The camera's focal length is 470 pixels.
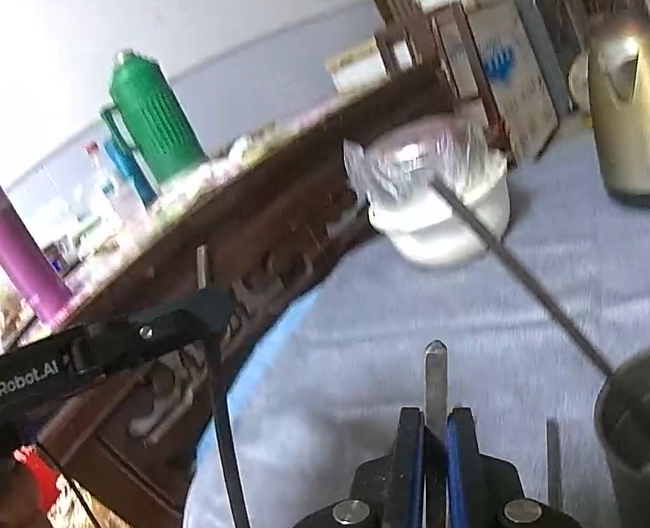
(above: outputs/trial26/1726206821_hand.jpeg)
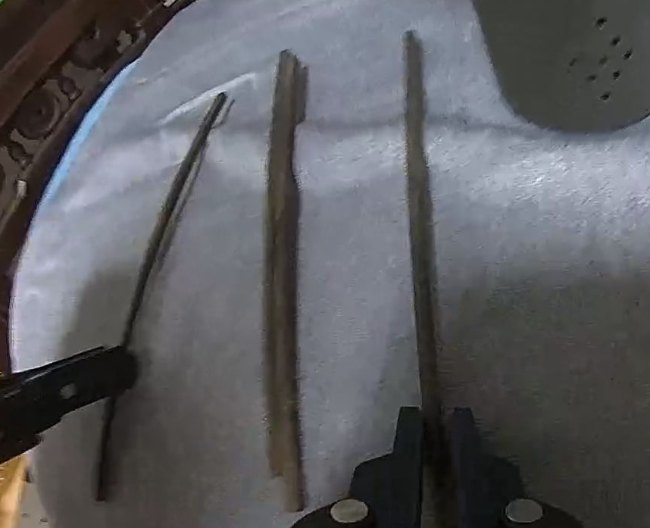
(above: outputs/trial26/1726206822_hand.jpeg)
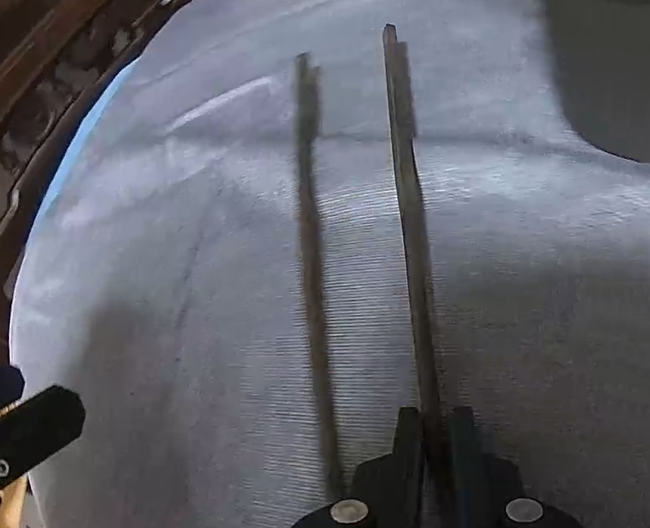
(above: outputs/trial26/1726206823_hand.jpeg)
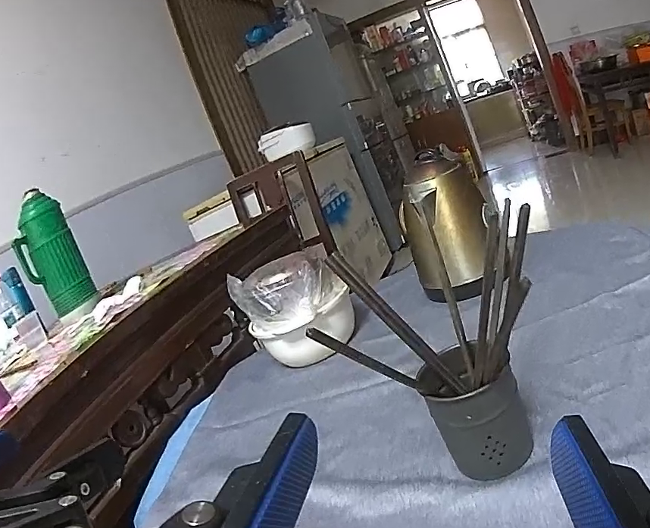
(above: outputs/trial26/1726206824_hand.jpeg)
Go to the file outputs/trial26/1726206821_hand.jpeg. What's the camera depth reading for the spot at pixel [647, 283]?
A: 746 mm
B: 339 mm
B
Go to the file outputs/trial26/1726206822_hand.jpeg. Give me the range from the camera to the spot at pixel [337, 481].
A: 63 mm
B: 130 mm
B
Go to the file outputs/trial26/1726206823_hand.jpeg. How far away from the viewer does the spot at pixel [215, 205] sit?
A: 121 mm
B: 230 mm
B
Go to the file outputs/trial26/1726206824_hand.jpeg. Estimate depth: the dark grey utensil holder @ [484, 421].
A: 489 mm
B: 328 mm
B
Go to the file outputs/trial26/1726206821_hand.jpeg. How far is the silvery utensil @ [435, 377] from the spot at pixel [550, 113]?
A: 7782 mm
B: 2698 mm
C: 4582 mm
B
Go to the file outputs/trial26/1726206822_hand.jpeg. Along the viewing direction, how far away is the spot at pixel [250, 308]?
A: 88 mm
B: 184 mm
B
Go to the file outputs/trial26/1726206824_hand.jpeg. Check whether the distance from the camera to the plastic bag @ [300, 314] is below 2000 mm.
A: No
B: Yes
B
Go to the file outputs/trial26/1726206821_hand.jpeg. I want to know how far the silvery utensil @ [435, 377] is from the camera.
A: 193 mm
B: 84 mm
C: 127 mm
C
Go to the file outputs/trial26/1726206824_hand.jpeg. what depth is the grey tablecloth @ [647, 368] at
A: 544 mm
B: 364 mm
B
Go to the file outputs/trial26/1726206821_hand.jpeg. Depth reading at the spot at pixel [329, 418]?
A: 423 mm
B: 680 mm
A
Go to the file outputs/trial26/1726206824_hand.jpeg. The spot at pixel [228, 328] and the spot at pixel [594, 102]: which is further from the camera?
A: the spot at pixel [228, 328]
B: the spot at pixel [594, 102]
B
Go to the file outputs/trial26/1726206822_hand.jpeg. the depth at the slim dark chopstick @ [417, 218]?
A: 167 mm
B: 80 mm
A
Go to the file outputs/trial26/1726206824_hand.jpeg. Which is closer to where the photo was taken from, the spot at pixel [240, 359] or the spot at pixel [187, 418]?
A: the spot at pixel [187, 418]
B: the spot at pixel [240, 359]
A
